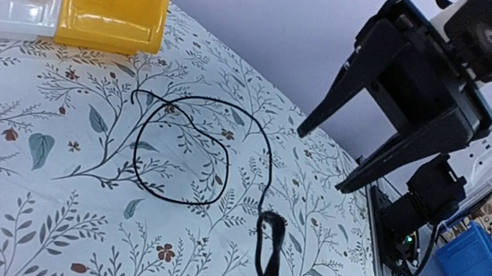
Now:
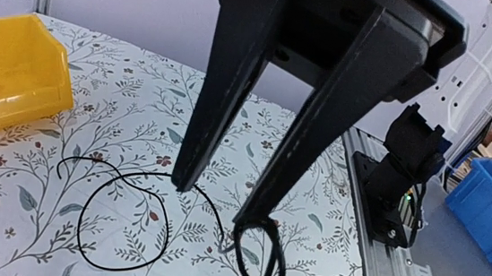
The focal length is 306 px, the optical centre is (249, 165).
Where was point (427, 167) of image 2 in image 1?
[443, 210]
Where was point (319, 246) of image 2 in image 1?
[345, 254]
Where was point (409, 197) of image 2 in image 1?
[410, 239]
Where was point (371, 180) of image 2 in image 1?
[388, 212]
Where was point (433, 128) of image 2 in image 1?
[456, 178]
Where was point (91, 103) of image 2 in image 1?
[165, 59]
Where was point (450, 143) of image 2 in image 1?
[464, 196]
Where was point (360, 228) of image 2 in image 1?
[374, 250]
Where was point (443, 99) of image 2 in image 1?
[471, 155]
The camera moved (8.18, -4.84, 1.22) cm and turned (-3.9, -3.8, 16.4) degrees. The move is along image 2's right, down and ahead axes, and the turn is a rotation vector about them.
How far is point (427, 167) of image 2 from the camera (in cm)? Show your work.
Same point in image 1: (443, 210)
Lens distortion: too large to triangulate
Depth: about 35.0 cm
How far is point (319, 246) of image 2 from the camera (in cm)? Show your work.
Same point in image 1: (345, 254)
Lens distortion: too large to triangulate
Depth: about 32.8 cm
